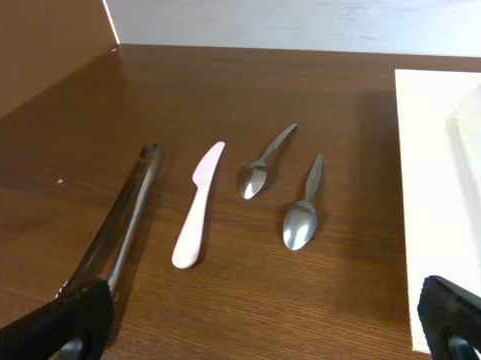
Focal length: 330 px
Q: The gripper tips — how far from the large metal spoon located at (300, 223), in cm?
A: 18.0 cm
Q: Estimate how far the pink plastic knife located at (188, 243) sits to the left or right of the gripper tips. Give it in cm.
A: left by 6.7 cm
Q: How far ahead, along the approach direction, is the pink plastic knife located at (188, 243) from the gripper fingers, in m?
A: 0.154 m
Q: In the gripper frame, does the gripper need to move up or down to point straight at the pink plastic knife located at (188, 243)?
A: down
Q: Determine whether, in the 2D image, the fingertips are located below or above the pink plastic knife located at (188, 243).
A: below
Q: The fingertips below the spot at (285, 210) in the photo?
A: yes
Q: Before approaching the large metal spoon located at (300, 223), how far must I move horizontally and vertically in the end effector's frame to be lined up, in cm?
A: right by 2.7 cm, down by 8.0 cm
